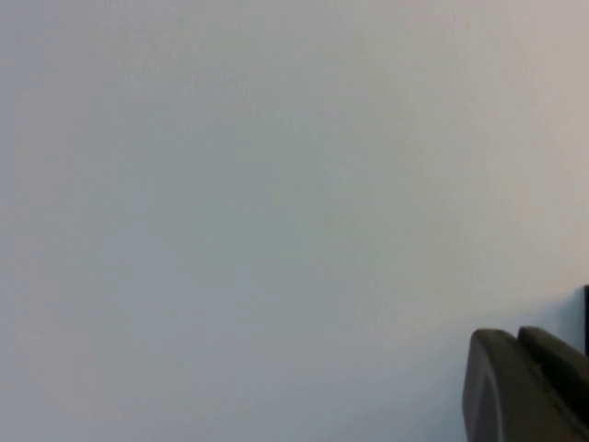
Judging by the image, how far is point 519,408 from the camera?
80 millimetres

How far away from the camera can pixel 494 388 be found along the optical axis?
3.53 inches

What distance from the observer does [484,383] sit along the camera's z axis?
3.91 inches

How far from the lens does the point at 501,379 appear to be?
0.09 m

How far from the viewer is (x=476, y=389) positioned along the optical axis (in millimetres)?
108

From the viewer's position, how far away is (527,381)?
0.285 feet

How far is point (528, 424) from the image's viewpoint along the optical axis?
2.95 inches

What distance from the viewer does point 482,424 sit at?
0.10m

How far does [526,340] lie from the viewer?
0.11 m
